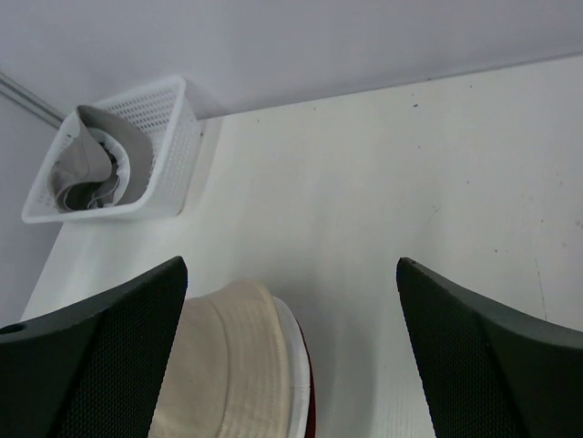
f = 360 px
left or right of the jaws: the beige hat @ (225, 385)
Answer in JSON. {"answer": "left"}
